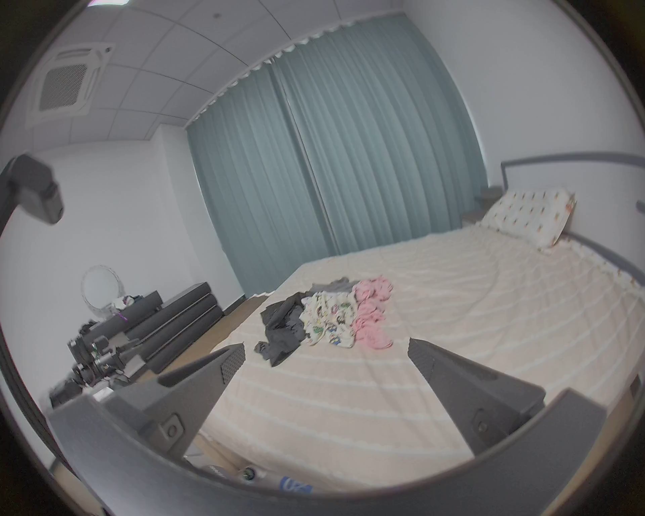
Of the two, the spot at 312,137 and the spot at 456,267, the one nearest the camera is the spot at 456,267.
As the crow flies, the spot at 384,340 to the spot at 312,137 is 1.80 meters.
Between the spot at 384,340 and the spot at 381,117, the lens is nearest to the spot at 384,340.
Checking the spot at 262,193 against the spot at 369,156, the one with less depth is the spot at 369,156.
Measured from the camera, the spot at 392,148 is 1.36 meters away.
